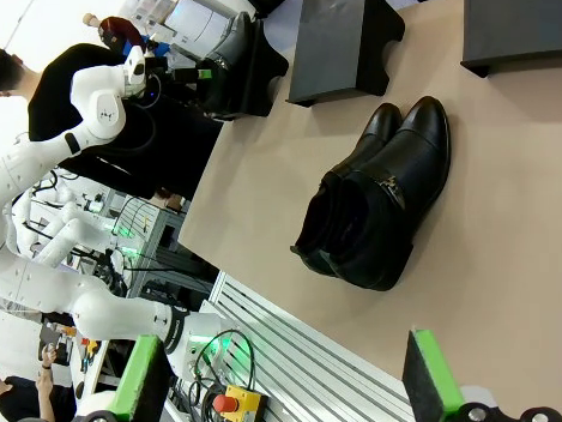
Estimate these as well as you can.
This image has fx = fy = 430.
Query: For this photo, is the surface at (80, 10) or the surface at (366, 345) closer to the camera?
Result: the surface at (366, 345)
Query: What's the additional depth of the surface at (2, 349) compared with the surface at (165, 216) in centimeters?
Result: around 180 cm
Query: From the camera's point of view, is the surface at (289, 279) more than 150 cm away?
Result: no
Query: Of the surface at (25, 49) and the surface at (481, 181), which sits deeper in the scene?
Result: the surface at (25, 49)
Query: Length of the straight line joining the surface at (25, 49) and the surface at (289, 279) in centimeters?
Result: around 484 cm
